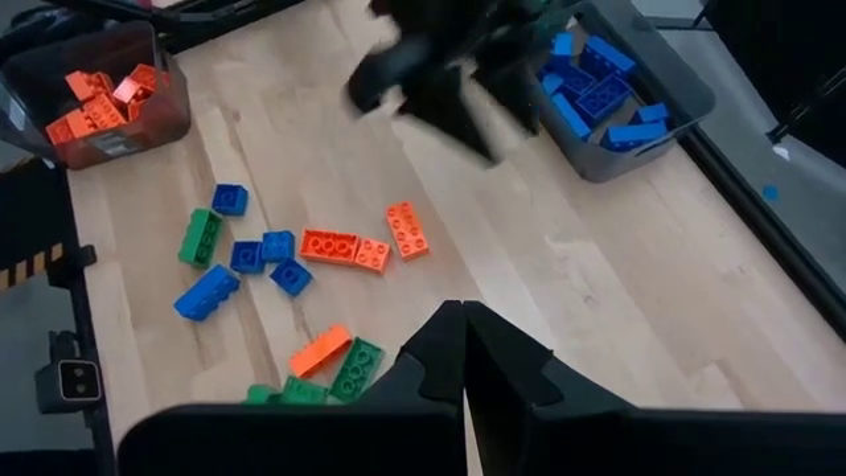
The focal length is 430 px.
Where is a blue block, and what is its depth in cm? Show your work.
Pixel: (218, 283)
Opposite edges: (185, 317), (229, 273)
Size in pixels = √((229 − 185)² + (317 − 273)²) = 62 px
Actual size ≈ 6.4 cm
Distance from the camera = focal length × actual size / size in pixels = 430 × 6.4 / 62 = 44.4 cm
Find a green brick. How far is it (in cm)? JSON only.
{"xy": [304, 392], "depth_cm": 42.9}
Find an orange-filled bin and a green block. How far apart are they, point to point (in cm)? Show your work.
Orange-filled bin: at (95, 107), depth ≈ 54.2 cm
Green block: at (206, 224), depth ≈ 50.0 cm
Offset across the image ≈ 22.3 cm
Depth offset = 54.2 − 50.0 = 4.2 cm
Straight-line distance = √(offset across the image² + depth offset²) = √(22.3² + 4.2²) = 22.7 cm
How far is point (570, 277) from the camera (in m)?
0.470
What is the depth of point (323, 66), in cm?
60.3
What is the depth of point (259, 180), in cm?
54.5
